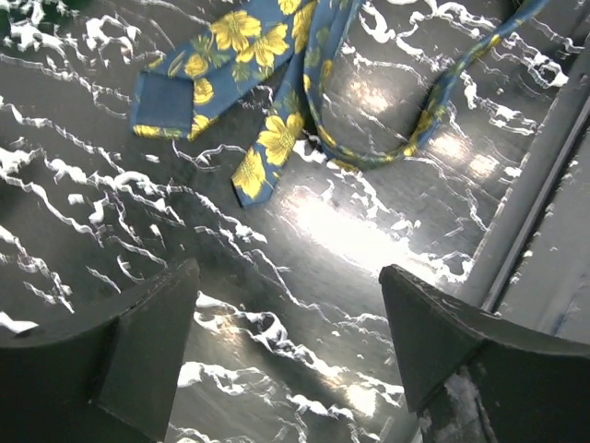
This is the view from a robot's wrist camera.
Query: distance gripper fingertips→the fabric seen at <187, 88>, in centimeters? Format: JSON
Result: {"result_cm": 22.5}
